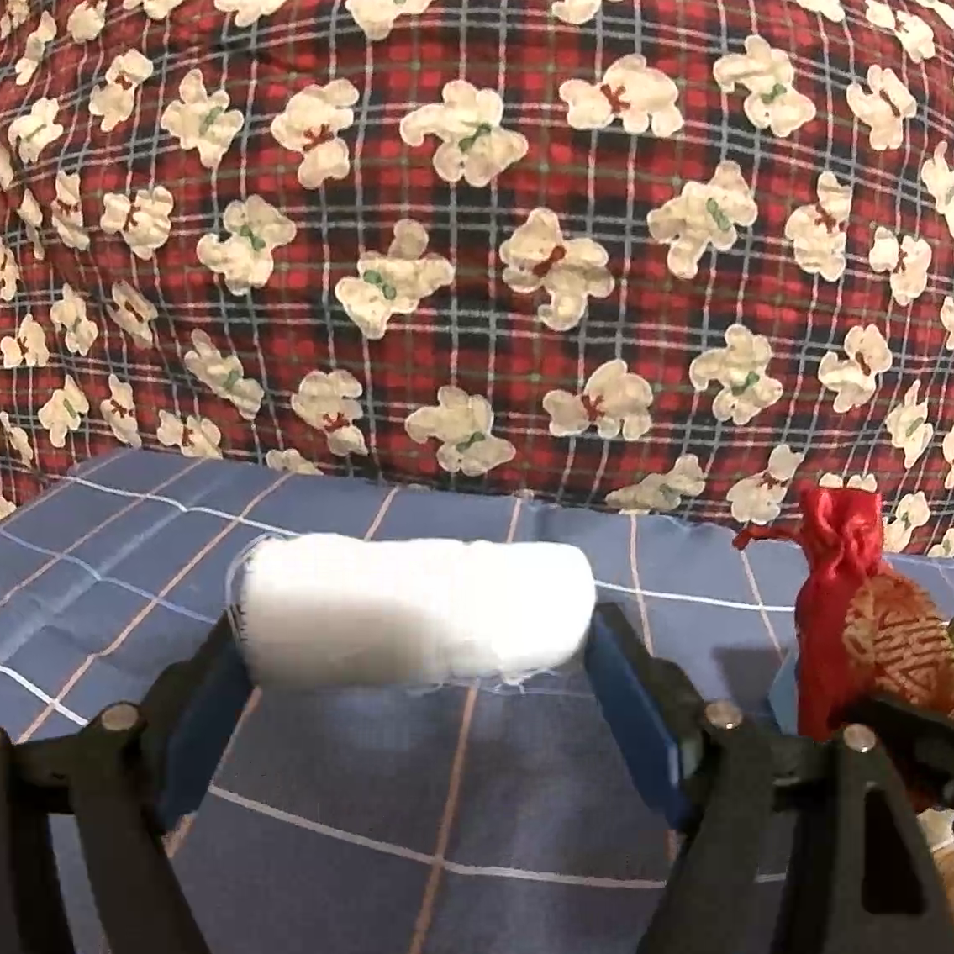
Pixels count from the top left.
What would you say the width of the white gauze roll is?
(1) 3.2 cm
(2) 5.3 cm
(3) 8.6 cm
(1) 3.2 cm
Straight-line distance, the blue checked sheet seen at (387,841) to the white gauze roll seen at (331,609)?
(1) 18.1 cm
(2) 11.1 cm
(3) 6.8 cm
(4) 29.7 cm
(2) 11.1 cm
